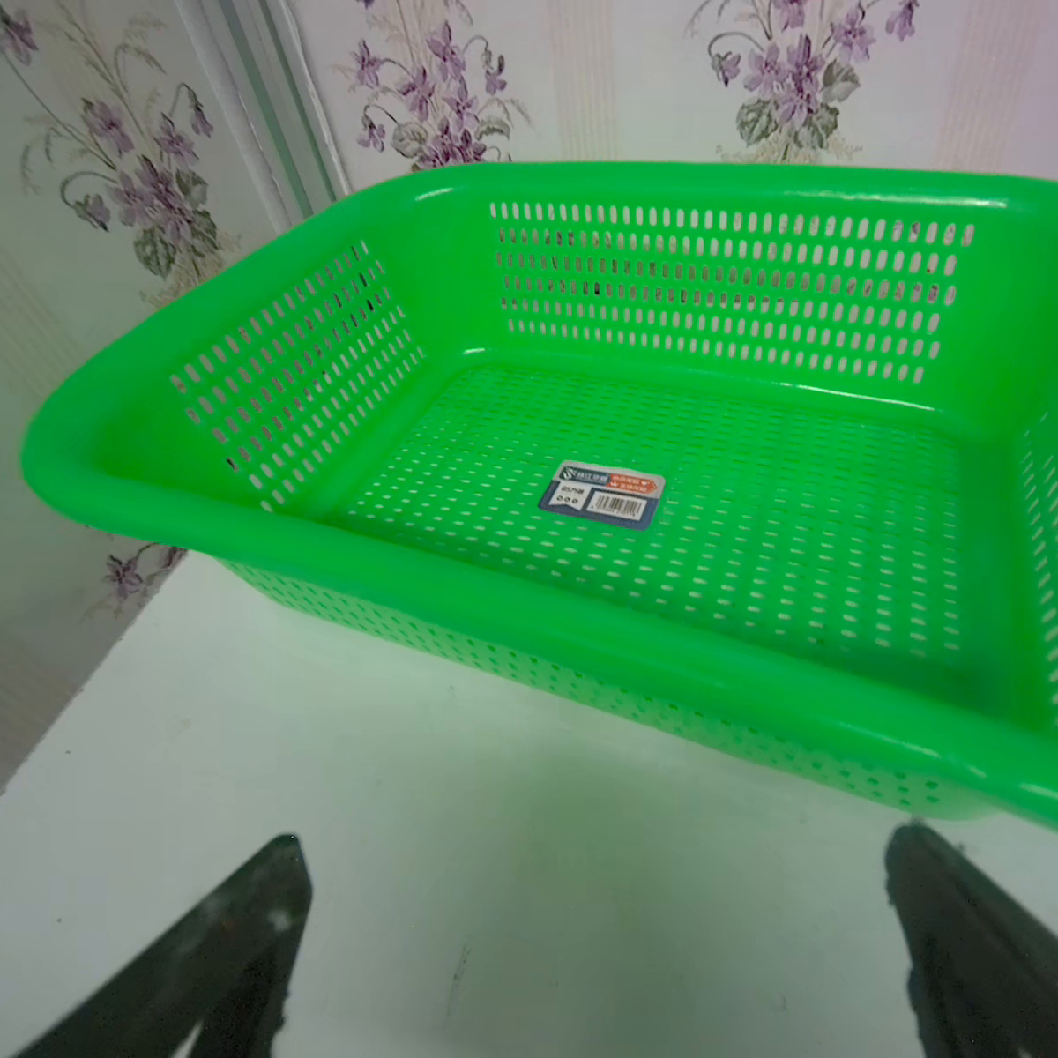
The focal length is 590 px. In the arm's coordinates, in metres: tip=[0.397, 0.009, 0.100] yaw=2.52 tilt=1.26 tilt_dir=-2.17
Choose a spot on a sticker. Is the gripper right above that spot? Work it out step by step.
Sticker: pixel (606, 494)
Spot straight below the gripper: (628, 984)
Error right in the image ≈ -0.005 m
Error up in the image ≈ 0.179 m
Image right, in the arm's axes = (cos(yaw), sin(yaw)) = (cos(2.52), sin(2.52)) = (-0.813, 0.582)
Image up, in the arm's axes = (-sin(yaw), cos(yaw)) = (-0.582, -0.813)
Move = error right × image right + error up × image up = -0.005 × (-0.813, 0.582) + 0.179 × (-0.582, -0.813) = (-0.100, -0.148) m
New position = tip + move = (0.397, 0.009) + (-0.100, -0.148) = (0.297, -0.139) m
Length of the move = √((-0.100)² + (-0.148)²) = 0.179 m
Lined up (within 0.02 m)? 0.179 ≥ 0.02, so no
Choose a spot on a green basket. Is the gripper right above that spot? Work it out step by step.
Green basket: pixel (1017, 563)
Spot straight below the gripper: (628, 984)
Error right in the image ≈ 0.151 m
Error up in the image ≈ 0.117 m
Image right, in the arm's axes = (cos(yaw), sin(yaw)) = (cos(2.52), sin(2.52)) = (-0.813, 0.582)
Image up, in the arm's axes = (-sin(yaw), cos(yaw)) = (-0.582, -0.813)
Move = error right × image right + error up × image up = 0.151 × (-0.813, 0.582) + 0.117 × (-0.582, -0.813) = (-0.191, -0.007) m
New position = tip + move = (0.397, 0.009) + (-0.191, -0.007) = (0.206, 0.002) m
Length of the move = √((-0.191)² + (-0.007)²) = 0.191 m
Lined up (within 0.02 m)? 0.191 ≥ 0.02, so no
